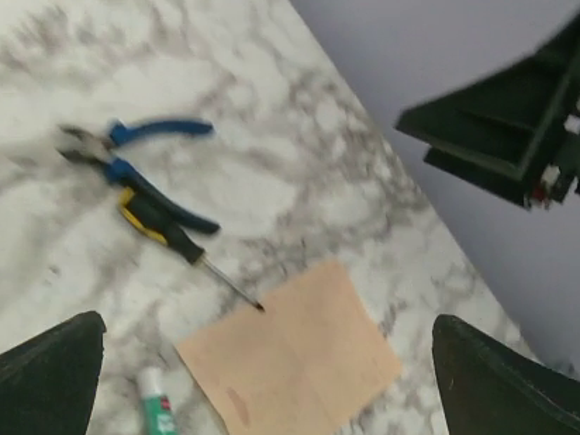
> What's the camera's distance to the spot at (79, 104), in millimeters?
490 mm from the camera.
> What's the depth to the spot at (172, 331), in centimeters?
Looks like 44.5 cm.
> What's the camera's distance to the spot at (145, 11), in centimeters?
Its depth is about 58.6 cm.
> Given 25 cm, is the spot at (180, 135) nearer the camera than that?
No.
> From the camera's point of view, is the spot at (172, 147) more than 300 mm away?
Yes.
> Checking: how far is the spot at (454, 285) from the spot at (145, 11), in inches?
Roughly 18.6 in in a straight line.
